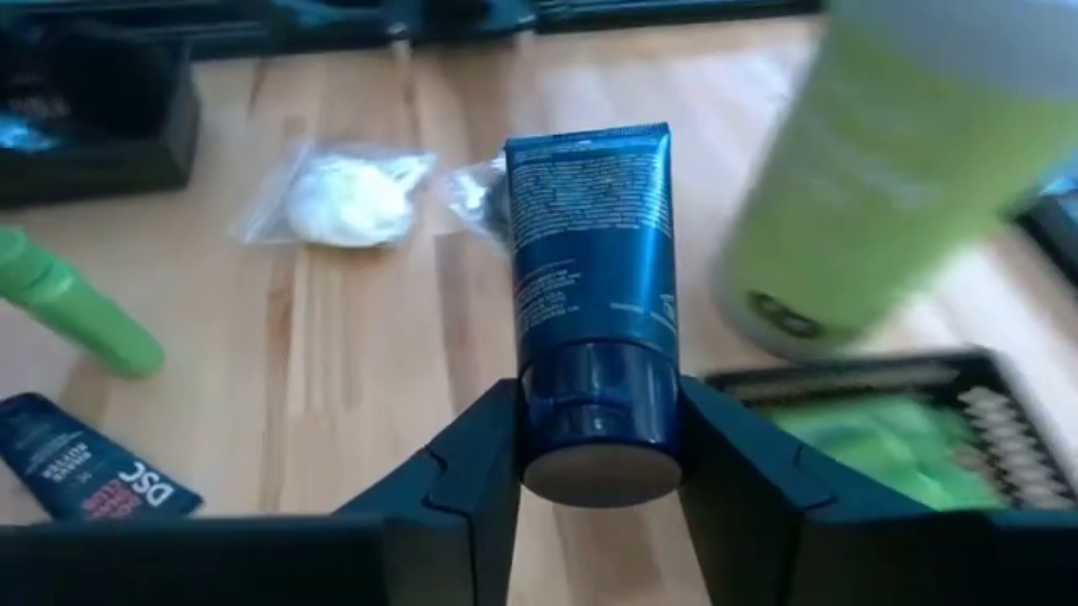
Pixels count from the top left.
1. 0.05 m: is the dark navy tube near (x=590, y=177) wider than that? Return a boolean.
False
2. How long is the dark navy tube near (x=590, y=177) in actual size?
0.070 m
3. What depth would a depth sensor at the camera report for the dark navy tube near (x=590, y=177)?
0.100 m
